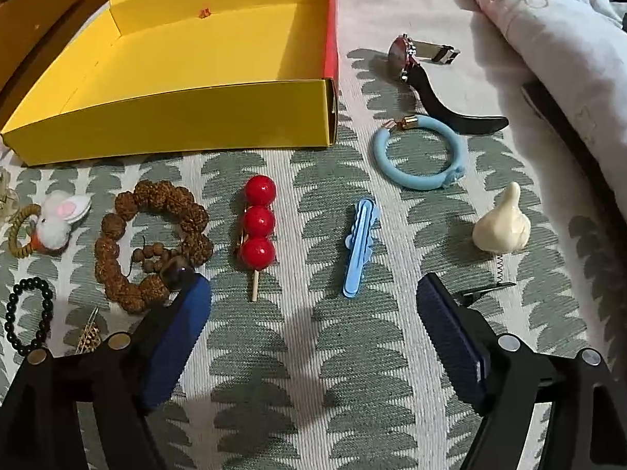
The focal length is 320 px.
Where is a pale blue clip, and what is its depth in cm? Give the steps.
Location: (360, 248)
Opposite edges: (349, 298), (367, 197)
Size in pixels = √((367 − 349)² + (298 − 197)²) = 103 px
True size ≈ 5.9 cm
Distance from the camera = focal length × true size ÷ size in pixels = 320 × 5.9 ÷ 103 = 18.3 cm
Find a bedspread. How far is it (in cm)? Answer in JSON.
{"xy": [318, 354], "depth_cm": 15.8}
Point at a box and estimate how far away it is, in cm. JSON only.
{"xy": [174, 111], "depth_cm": 18.8}
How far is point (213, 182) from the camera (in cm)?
20.9
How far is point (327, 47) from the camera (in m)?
0.184
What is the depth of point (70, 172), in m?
0.246
